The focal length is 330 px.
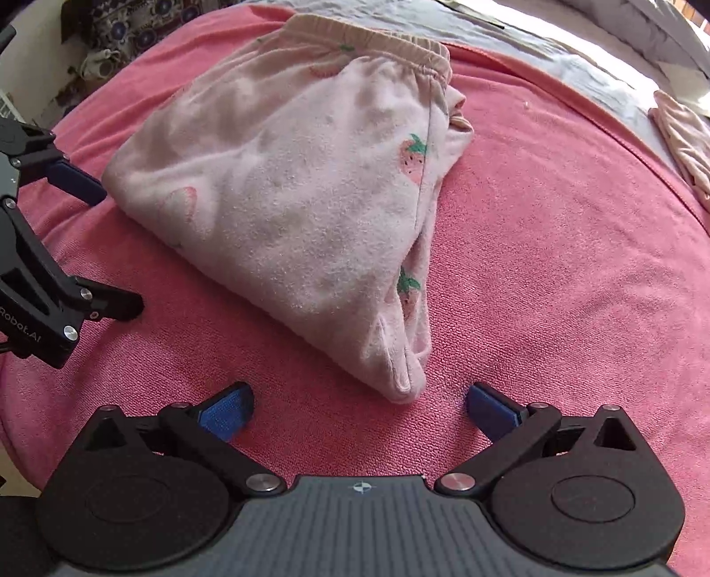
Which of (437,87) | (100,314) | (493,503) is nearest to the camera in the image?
(493,503)

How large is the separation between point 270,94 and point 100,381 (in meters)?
0.167

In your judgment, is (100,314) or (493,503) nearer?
(493,503)

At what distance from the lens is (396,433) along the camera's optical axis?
119 millimetres

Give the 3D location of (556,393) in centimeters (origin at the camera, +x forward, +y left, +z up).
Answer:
(12.7, -8.8, -4.2)

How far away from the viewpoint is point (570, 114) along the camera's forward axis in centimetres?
20.0

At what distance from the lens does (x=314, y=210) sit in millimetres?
115

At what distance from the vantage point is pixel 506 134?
18.1 centimetres

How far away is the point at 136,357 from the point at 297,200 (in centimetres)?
10.1

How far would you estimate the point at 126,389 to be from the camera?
118 millimetres

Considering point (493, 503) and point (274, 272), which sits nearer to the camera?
point (493, 503)

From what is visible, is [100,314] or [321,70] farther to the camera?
[321,70]

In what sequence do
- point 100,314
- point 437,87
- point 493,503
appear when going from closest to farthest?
point 493,503 → point 100,314 → point 437,87

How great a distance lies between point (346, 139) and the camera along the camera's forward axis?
127mm

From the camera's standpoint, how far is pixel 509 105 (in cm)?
19.3

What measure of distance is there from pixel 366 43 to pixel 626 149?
0.235m

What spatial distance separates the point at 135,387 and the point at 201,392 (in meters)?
0.036

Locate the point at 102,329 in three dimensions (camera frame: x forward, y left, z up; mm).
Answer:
(127, 130, -14)

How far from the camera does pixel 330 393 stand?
0.405 ft

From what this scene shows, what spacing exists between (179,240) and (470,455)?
0.488 feet

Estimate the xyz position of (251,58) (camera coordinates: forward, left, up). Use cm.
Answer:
(15.0, 6.6, 14.5)

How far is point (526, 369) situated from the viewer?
0.428 ft

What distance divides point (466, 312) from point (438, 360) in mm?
25
